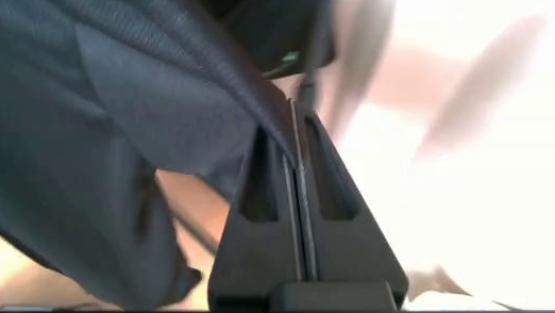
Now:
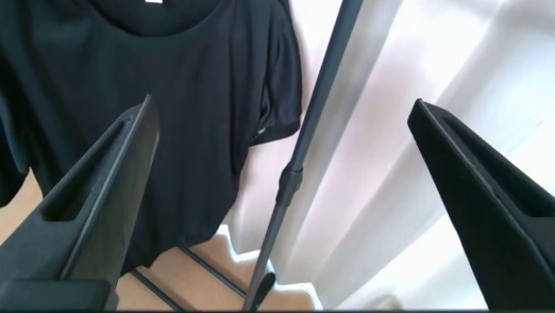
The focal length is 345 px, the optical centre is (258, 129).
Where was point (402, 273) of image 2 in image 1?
[444, 231]
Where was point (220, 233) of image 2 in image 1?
hidden
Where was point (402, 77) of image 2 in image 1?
out of view
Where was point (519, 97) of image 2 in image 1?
out of view
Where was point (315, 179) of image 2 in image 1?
[345, 119]
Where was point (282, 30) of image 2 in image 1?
out of view
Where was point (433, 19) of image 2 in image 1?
out of view
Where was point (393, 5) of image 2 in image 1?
out of view
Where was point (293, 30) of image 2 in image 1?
out of view
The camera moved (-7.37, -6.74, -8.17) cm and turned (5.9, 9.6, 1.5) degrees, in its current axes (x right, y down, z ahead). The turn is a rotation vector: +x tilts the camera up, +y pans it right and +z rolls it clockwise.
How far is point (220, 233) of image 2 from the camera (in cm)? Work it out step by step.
In image 1: hidden, so can't triangulate
Estimated depth ≈ 132.6 cm
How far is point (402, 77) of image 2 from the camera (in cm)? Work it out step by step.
In image 1: out of view, so can't triangulate
Estimated depth ≈ 54.2 cm
